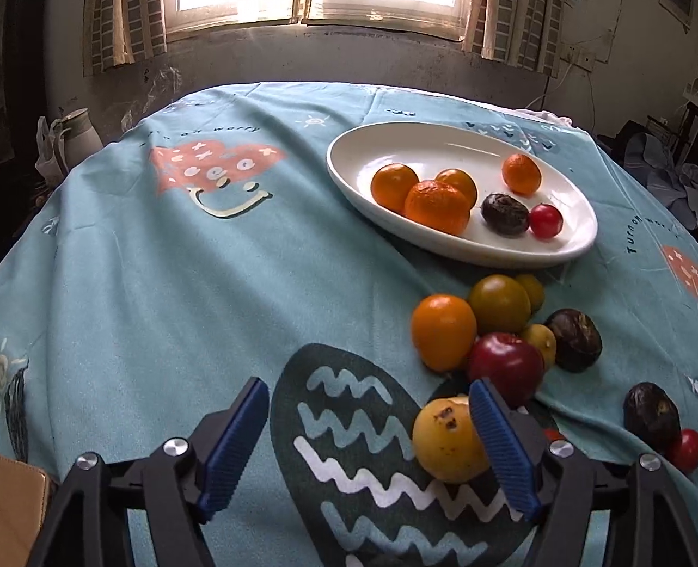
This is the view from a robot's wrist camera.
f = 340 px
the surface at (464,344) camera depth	155 mm
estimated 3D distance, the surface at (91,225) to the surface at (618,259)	481 mm
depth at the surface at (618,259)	246 mm
